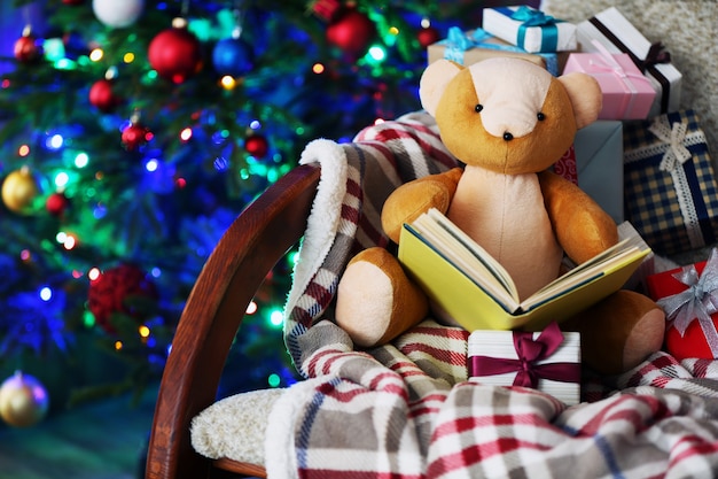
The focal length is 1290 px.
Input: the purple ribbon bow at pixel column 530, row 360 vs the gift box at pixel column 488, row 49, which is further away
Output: gift box
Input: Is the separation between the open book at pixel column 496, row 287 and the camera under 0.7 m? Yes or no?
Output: no
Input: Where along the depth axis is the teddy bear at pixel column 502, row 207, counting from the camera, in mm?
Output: 1313
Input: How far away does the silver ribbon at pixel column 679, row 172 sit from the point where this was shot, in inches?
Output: 64.5
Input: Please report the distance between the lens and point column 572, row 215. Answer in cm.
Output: 131.1
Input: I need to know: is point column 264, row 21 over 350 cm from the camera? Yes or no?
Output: no
